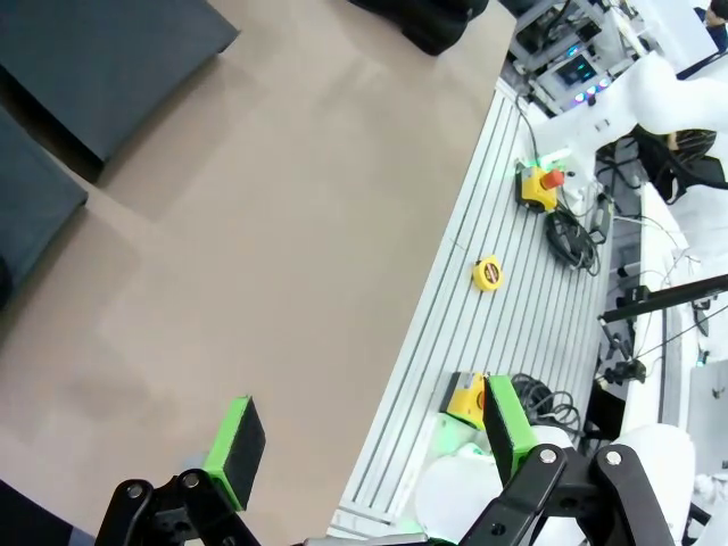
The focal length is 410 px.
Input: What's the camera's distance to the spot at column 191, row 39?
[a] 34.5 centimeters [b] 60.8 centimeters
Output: a
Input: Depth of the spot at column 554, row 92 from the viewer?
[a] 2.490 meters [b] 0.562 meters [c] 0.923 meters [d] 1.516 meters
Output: a
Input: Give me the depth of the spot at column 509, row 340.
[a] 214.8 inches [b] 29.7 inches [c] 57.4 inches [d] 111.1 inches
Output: b
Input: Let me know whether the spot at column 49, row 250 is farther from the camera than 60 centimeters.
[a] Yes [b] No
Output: b
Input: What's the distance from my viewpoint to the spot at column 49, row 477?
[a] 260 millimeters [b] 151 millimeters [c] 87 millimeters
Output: a
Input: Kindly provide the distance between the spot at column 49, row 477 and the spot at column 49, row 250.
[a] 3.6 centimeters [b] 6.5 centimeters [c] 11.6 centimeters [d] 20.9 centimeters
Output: d
